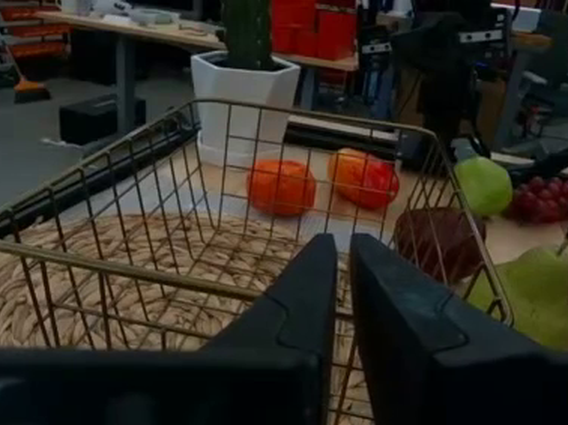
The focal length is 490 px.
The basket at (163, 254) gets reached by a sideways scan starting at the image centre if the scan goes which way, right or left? left
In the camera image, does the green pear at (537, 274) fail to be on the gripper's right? no
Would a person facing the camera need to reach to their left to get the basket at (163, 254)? no
